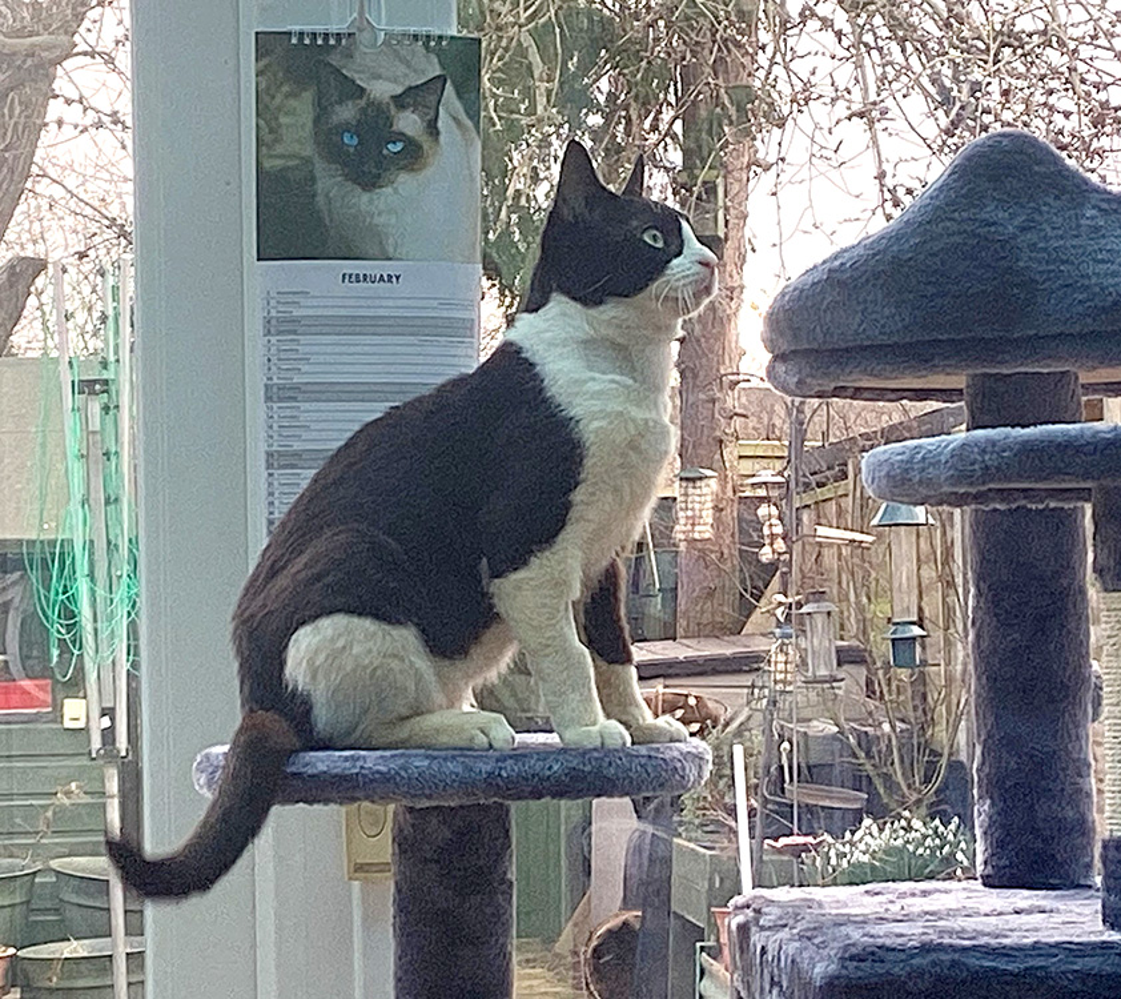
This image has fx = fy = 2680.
Query: Could you check if the blue-eyed cat photo at (366, 149) is closer to the camera than 12 ft? (Y/N)
Result: Y
Query: Find the depth of the gray carpeted post at (1029, 664).
Result: 5.9 ft
Query: Depth reading at the surface at (991, 750)?
Result: 5.9 ft
Query: So how far is the blue-eyed cat photo at (366, 149) from the gray carpeted post at (1029, 664)?
Result: 1.9 ft
Query: For this image, determine the depth of the surface at (720, 376).
Result: 6.7 ft
